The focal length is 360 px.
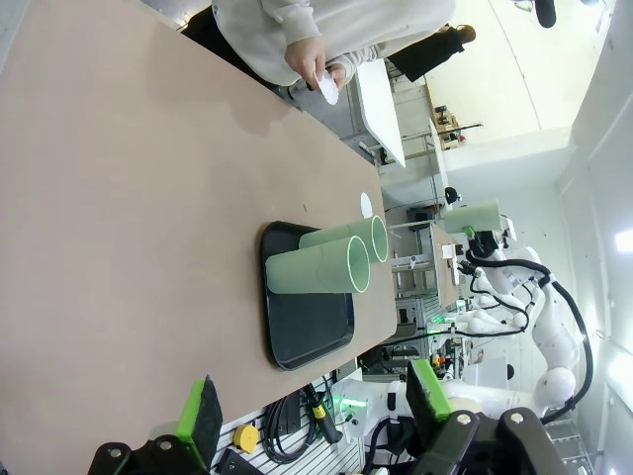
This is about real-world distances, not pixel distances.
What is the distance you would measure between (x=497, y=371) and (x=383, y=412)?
189.3 cm

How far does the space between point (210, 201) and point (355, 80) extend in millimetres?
1071

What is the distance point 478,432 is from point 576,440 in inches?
221.78

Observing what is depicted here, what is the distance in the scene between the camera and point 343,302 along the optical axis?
0.842 m

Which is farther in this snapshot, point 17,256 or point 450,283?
point 450,283

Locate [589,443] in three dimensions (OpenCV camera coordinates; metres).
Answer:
(3.688, 2.727, 3.253)

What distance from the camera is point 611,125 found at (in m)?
2.070

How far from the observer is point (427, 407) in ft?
0.324

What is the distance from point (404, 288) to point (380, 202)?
8.997 ft

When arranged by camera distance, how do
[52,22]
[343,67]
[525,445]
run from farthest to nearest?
[343,67]
[52,22]
[525,445]

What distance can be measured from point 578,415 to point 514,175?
3860 millimetres

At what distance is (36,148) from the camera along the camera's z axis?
10.67 inches

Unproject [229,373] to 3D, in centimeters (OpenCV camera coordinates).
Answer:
(-12.7, 19.1, 48.6)

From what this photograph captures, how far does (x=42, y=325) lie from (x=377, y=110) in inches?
58.91

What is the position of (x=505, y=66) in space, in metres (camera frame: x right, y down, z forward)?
(2.796, -2.599, 4.361)

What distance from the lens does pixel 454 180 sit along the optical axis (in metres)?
4.266

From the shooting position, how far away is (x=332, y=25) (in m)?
0.693

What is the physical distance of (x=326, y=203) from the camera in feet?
2.769

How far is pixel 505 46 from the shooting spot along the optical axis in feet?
14.409

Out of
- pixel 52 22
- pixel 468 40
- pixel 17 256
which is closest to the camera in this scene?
pixel 17 256

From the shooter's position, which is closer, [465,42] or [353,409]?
[353,409]

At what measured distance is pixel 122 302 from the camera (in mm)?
353

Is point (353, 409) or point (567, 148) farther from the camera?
point (567, 148)
